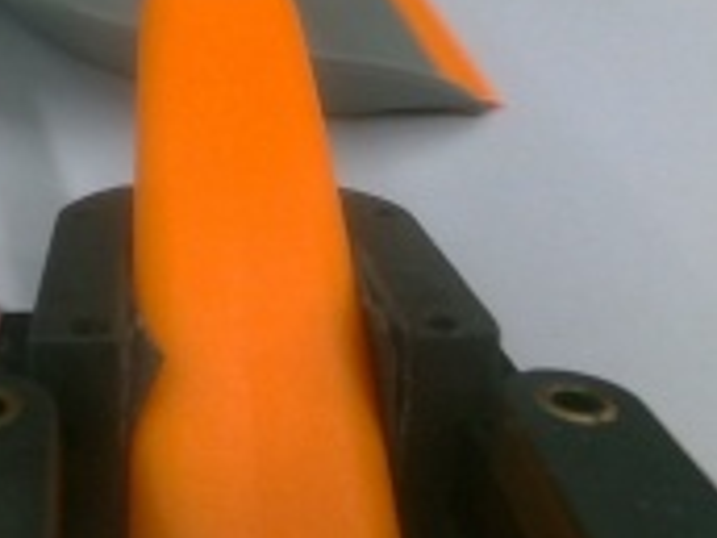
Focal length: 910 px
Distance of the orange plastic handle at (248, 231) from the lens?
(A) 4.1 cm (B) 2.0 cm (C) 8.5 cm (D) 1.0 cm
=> C
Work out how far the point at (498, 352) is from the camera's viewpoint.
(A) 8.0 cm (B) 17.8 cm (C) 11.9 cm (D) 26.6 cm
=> A
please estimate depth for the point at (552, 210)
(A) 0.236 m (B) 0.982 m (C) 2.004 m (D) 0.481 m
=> A
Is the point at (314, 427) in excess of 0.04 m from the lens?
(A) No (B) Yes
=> B
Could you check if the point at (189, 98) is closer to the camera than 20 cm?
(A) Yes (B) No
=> A
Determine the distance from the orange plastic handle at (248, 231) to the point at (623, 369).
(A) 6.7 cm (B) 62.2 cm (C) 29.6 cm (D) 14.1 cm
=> D
